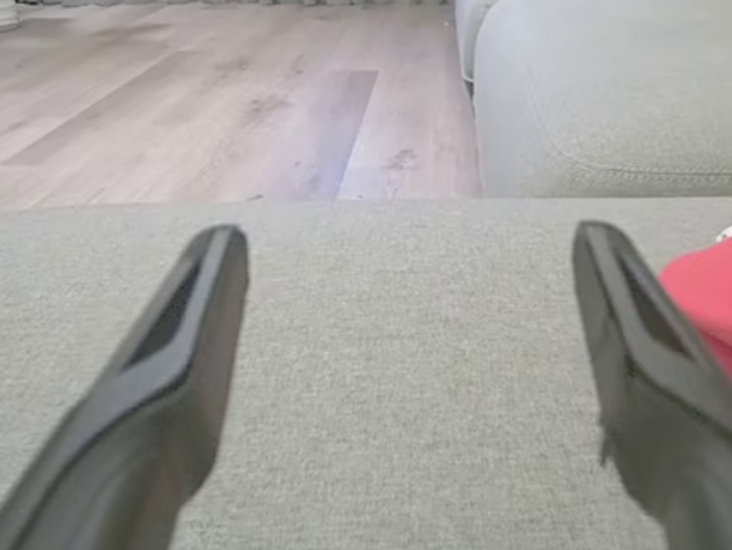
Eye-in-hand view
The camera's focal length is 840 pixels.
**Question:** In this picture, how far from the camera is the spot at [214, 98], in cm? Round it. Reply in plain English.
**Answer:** The spot at [214, 98] appears at a camera distance of 223 centimeters.

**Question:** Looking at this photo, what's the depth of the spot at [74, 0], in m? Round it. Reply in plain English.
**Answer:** Seen from the camera, the spot at [74, 0] lies at a depth of 3.85 meters.

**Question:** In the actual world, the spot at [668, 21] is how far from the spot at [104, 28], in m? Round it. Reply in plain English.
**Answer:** The actual distance between the spot at [668, 21] and the spot at [104, 28] is close to 2.59 meters.

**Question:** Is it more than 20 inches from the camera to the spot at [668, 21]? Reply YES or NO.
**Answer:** YES

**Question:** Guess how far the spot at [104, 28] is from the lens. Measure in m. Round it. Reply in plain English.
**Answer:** In camera coordinates, the spot at [104, 28] has a depth of 3.21 meters.

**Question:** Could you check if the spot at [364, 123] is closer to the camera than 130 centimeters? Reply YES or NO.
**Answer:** NO

